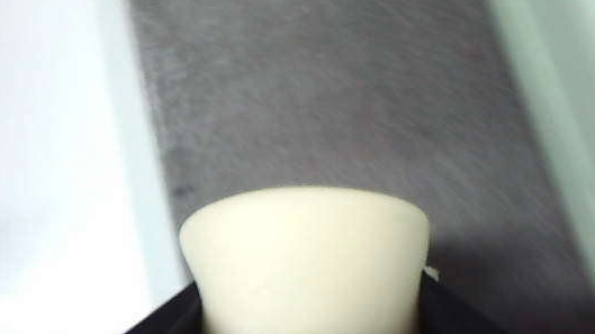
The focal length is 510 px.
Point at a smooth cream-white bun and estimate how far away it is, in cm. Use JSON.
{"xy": [306, 272], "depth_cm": 9.3}
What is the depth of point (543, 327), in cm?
19.0
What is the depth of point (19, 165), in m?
0.231
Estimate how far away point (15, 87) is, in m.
0.241
